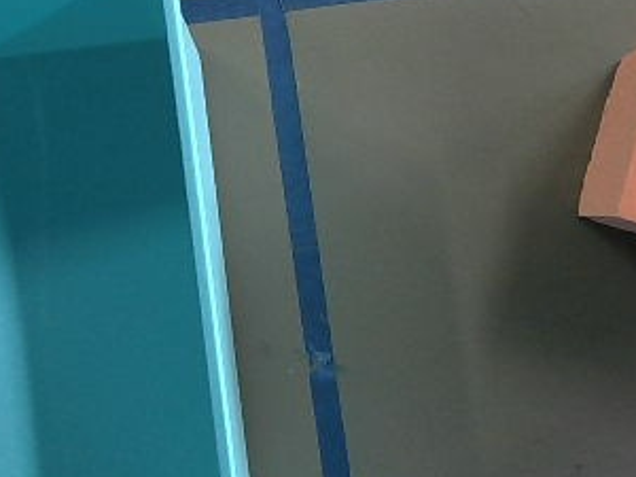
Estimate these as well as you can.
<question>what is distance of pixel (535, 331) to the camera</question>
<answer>Roughly 0.367 m.</answer>
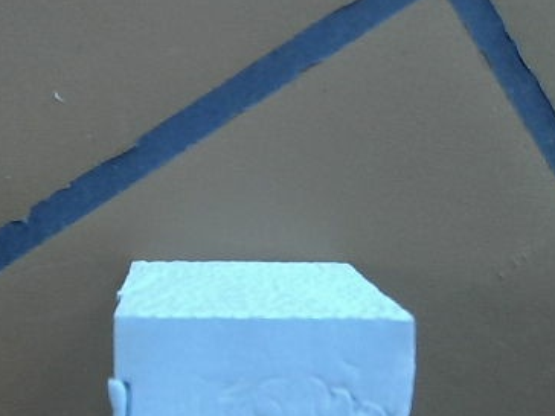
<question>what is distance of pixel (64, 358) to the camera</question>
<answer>Roughly 0.192 m.</answer>
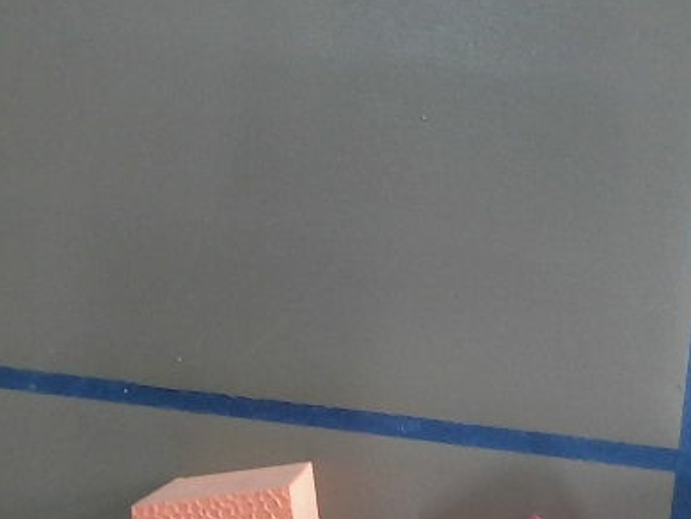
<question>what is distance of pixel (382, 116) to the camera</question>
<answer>Roughly 0.366 m.</answer>
